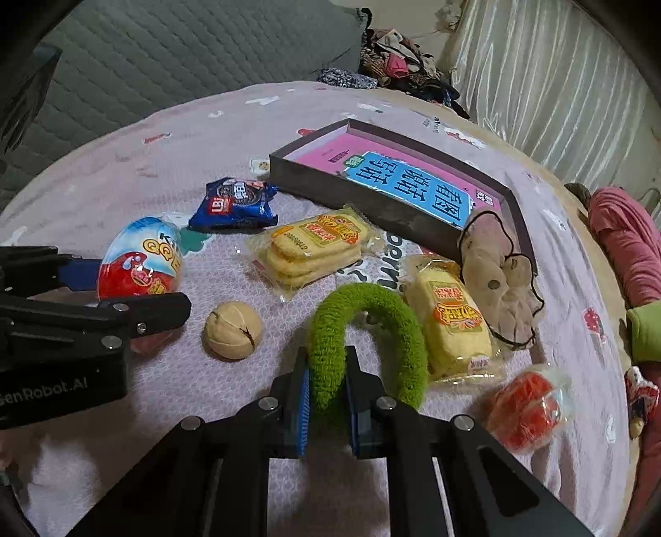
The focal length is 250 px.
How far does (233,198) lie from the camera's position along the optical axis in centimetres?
18.8

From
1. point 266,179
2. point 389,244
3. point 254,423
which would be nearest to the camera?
point 254,423

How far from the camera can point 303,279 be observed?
0.527ft

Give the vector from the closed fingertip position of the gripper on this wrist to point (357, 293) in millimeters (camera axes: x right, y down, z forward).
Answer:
(14, -34, 3)

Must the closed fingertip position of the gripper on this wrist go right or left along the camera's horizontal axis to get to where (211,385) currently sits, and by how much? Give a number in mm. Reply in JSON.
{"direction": "left", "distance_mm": 61}

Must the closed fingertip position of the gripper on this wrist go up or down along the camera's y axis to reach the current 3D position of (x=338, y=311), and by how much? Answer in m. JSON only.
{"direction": "up", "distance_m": 0.026}

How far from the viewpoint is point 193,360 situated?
121 mm

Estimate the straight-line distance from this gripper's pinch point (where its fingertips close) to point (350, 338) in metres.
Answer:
0.022

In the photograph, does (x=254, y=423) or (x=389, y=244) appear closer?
(x=254, y=423)

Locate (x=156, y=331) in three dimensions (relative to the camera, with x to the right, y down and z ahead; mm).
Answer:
(-76, 19, 93)

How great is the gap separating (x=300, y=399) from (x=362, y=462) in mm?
58

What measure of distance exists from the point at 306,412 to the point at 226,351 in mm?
62

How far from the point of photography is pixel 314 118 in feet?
1.349

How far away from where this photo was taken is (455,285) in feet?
0.510

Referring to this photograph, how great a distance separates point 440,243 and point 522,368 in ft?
0.441

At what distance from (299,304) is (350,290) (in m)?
0.040

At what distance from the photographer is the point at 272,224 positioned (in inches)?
7.65

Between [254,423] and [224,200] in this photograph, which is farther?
[224,200]

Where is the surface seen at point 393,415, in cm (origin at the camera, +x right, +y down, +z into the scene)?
(2.0, 3.8, 6.9)

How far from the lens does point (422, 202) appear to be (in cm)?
27.4

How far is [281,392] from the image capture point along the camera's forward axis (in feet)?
0.276

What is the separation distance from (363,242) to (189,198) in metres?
0.171

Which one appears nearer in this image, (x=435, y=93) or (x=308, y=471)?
(x=308, y=471)

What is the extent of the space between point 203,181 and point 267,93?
0.490 metres

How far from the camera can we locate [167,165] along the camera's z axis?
240 millimetres

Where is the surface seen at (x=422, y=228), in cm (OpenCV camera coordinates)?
(8.7, -5.6, 21.9)

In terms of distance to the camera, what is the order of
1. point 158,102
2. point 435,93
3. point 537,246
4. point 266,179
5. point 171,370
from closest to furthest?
point 171,370 → point 266,179 → point 537,246 → point 158,102 → point 435,93
